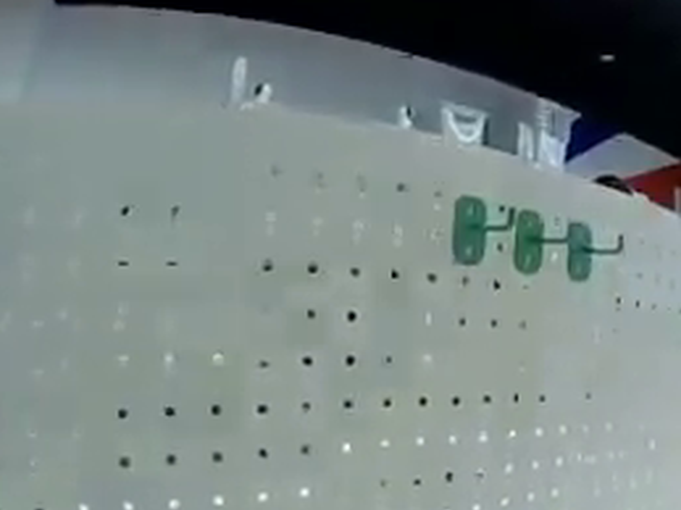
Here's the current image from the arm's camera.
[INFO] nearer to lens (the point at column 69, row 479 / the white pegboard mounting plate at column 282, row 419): point at column 69, row 479
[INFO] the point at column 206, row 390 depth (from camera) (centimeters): 28
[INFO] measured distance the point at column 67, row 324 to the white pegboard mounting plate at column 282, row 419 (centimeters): 13
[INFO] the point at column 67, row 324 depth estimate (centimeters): 26
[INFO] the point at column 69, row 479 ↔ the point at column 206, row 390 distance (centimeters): 9
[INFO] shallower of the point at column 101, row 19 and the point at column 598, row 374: point at column 598, row 374
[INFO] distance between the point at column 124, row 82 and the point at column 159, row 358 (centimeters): 277
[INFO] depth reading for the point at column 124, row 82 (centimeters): 265
